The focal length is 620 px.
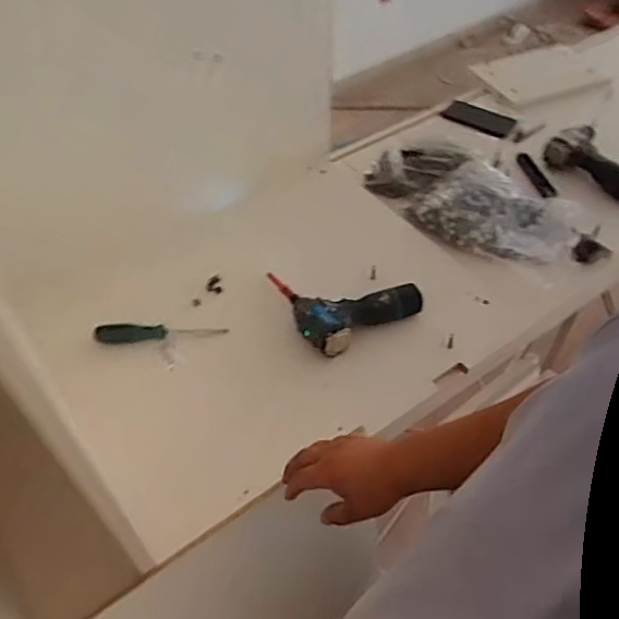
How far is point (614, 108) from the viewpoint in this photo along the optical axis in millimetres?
1756

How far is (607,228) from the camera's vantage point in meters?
1.27

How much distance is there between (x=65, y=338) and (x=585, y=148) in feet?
4.05

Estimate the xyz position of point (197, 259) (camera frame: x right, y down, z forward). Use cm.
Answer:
(-19.9, -8.9, 110.2)

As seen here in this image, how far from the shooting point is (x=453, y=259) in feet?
3.87

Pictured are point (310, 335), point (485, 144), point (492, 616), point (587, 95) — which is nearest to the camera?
point (492, 616)

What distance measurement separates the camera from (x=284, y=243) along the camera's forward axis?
113.7 centimetres

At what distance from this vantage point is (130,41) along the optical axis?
48.31 inches

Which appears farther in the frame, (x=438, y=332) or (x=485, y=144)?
(x=485, y=144)

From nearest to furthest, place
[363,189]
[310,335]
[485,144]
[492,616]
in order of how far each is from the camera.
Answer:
[492,616], [310,335], [363,189], [485,144]

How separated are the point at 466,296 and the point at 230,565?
0.63m

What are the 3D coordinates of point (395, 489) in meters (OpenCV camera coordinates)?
(0.096, 0.202, 0.691)

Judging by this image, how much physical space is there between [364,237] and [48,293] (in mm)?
565

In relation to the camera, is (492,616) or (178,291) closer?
(492,616)

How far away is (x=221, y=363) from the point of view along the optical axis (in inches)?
39.57

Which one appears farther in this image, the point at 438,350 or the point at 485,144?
the point at 485,144

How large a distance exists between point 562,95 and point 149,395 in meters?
1.51

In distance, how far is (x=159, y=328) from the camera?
1030 mm

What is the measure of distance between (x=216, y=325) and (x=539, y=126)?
1145mm

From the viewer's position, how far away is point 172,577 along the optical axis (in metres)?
0.74

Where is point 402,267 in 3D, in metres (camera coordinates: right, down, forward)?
(0.175, -0.079, 1.161)

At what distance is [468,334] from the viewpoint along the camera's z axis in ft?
3.59

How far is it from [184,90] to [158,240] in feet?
1.41
